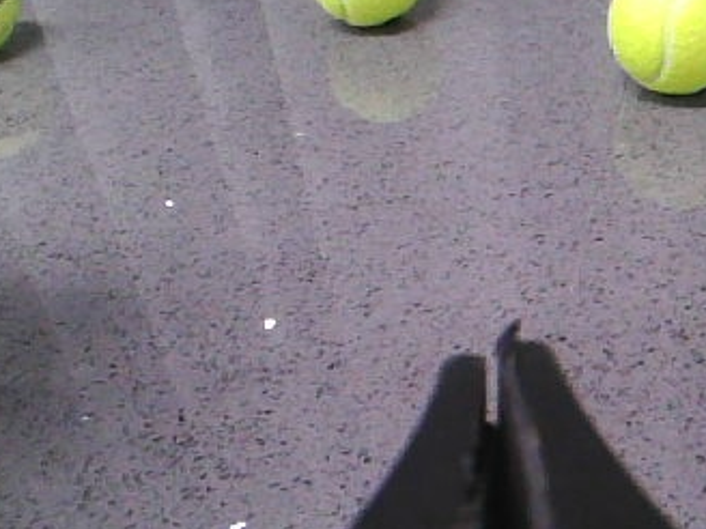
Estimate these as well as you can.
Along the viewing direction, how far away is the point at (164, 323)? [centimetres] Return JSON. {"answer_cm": 41.1}
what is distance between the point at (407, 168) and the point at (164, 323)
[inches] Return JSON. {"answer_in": 5.0}
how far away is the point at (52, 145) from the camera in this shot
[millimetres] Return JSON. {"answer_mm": 553}
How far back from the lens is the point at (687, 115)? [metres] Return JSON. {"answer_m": 0.467}
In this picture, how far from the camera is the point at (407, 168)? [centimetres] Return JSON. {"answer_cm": 47.2}
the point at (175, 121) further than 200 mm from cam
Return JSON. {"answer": true}
